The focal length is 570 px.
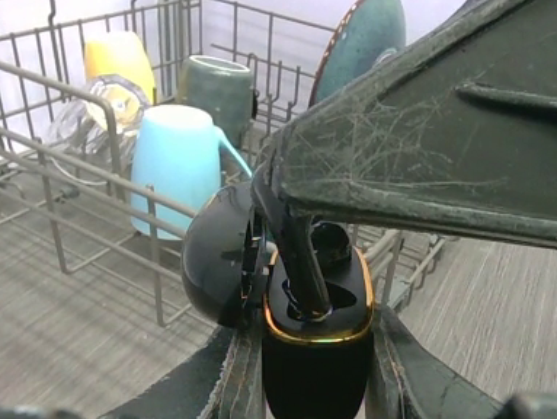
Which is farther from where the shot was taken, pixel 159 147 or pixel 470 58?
pixel 159 147

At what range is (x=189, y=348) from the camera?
469 millimetres

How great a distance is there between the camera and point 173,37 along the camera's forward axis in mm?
885

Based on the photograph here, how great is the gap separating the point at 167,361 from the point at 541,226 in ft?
1.319

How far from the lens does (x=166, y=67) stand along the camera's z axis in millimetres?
894

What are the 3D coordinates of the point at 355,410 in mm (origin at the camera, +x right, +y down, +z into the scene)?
(17, 44, 121)

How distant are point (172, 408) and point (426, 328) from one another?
457 millimetres

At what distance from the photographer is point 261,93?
0.883 meters

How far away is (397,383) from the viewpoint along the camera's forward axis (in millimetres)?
87

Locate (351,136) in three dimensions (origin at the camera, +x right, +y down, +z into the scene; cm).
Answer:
(1.2, -1.2, 9.4)

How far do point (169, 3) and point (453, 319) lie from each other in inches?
22.96

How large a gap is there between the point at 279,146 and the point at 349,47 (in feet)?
1.583

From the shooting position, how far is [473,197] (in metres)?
0.097

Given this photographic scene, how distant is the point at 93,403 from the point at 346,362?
1.160ft

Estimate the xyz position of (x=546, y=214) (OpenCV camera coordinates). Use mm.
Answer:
(48, 1, 99)

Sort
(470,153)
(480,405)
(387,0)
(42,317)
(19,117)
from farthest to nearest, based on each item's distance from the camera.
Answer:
(19,117) → (387,0) → (42,317) → (470,153) → (480,405)

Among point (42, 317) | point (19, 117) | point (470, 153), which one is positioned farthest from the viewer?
point (19, 117)

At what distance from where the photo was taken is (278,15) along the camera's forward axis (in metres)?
0.813

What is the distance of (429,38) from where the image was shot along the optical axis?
3.81 inches

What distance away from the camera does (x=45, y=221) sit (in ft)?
2.023

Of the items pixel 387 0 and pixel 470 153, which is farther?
pixel 387 0

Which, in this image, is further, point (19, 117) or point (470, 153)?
point (19, 117)

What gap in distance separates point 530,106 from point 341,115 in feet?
0.111
